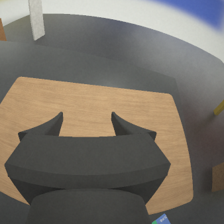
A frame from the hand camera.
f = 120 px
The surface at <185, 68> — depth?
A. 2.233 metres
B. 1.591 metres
A
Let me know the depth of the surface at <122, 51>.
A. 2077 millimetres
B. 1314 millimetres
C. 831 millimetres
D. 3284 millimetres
A
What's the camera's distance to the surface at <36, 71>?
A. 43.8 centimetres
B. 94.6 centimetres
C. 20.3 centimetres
A
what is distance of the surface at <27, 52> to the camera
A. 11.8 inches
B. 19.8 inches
B
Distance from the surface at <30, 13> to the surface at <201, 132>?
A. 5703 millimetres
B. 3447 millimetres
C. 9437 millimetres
B
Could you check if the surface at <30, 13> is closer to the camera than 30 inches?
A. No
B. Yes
A
